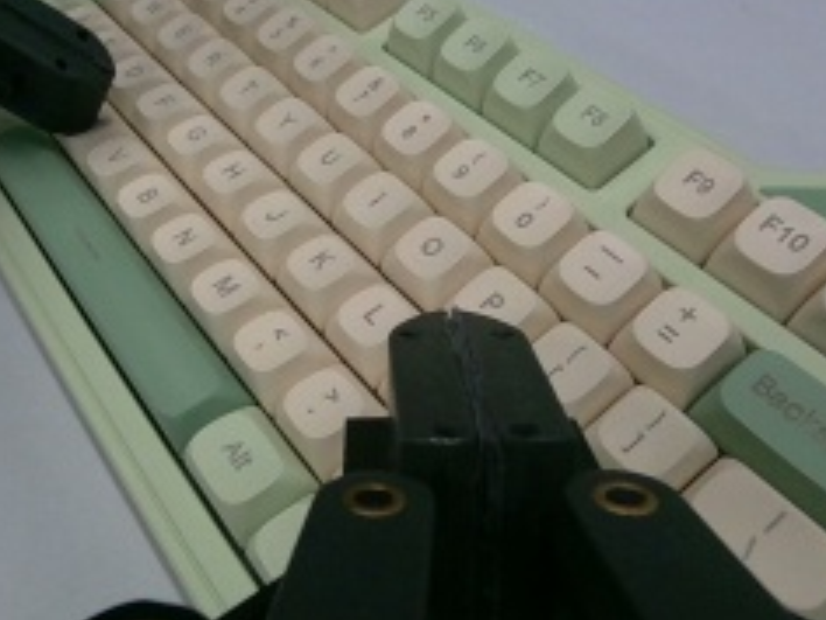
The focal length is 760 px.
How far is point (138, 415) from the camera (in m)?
0.151
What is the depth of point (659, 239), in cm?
15.2
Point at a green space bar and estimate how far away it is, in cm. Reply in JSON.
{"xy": [187, 387], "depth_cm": 14.9}
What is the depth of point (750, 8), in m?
0.236
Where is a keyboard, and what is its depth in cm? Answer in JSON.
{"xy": [355, 162], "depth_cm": 17.4}
